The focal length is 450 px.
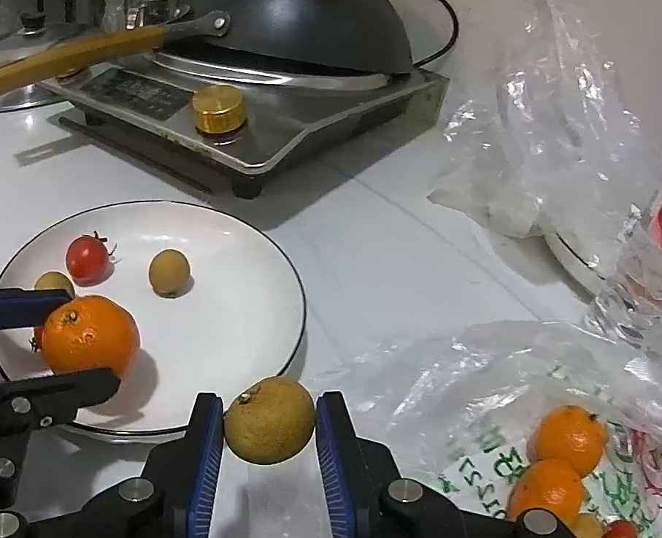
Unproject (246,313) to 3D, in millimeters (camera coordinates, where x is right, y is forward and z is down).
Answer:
(-49, 257, 26)

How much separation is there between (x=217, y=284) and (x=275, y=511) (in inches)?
5.64

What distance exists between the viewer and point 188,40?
15.79 inches

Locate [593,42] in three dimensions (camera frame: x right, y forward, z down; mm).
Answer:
(198, 257, -164)

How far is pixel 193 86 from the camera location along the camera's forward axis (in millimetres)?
358

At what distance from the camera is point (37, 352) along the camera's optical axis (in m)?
0.199

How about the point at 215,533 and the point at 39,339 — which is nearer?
the point at 215,533

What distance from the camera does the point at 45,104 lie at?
0.473 meters

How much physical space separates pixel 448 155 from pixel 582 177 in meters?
0.143

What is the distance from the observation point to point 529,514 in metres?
0.068

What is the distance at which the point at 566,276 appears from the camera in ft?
1.303

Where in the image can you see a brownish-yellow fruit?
[268, 420]

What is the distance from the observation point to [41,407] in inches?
5.04

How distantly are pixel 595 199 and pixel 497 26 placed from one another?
363mm

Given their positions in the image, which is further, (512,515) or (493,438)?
(493,438)

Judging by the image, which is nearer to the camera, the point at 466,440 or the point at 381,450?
the point at 381,450

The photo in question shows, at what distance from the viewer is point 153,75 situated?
368 millimetres

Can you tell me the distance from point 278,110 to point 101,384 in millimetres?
253
